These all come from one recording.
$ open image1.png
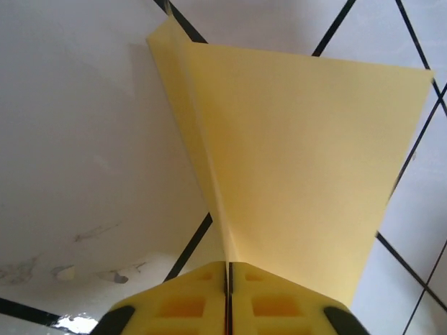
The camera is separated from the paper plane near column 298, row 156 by 12.7 centimetres.
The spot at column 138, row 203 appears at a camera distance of 9.5 centimetres.
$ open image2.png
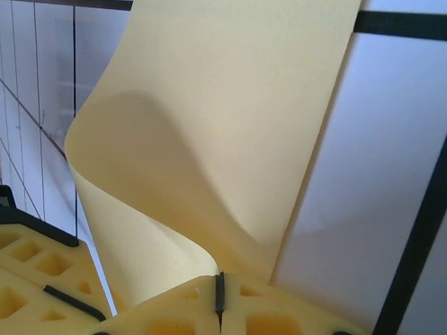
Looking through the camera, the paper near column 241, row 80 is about 9.5 centimetres away.
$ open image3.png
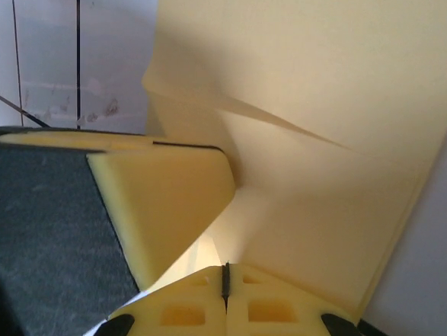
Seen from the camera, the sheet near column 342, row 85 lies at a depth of 7.2 centimetres.
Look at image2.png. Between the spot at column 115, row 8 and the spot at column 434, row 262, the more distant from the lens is the spot at column 115, row 8.
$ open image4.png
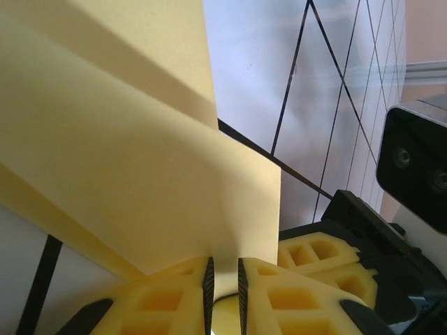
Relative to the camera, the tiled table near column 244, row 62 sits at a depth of 11.8 centimetres.
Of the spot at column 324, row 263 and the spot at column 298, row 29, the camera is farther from the spot at column 298, row 29.
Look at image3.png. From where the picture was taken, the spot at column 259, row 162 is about 9.1 centimetres away.
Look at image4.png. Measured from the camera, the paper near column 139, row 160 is 7.7 centimetres away.
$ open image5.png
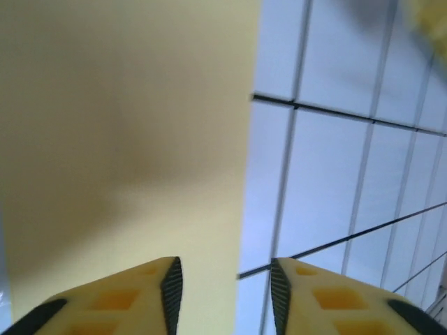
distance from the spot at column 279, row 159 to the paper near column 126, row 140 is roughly 9.0 centimetres
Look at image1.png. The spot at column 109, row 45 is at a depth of 8.4 centimetres.
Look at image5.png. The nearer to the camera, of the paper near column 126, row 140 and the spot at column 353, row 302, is the spot at column 353, row 302.
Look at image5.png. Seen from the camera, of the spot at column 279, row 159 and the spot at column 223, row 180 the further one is the spot at column 279, row 159.
